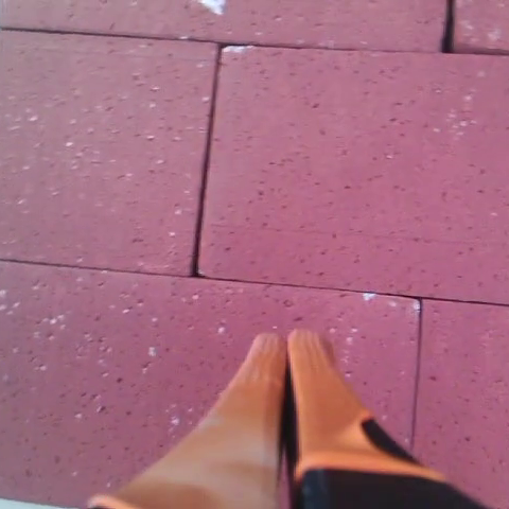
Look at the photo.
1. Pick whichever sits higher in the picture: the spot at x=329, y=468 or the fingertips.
the fingertips
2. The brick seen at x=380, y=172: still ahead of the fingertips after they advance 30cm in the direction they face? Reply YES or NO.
NO
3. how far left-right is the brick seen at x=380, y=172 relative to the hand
right by 1.8in
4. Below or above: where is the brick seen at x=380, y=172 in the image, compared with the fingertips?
above
